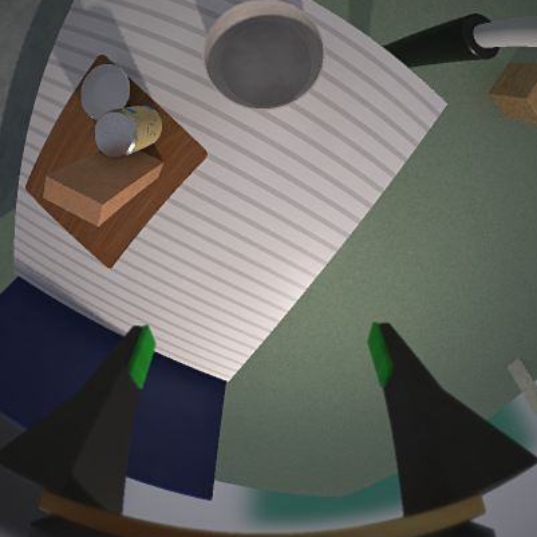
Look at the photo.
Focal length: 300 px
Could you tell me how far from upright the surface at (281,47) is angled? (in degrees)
around 90 deg
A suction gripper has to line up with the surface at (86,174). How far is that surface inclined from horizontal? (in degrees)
around 90 deg
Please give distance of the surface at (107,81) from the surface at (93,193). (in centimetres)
around 25.9cm
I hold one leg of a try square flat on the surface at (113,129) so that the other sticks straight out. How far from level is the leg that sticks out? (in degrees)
around 90 deg
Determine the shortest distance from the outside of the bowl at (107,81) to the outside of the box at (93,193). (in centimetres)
around 4.7cm
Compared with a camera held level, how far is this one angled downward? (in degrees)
around 58 deg
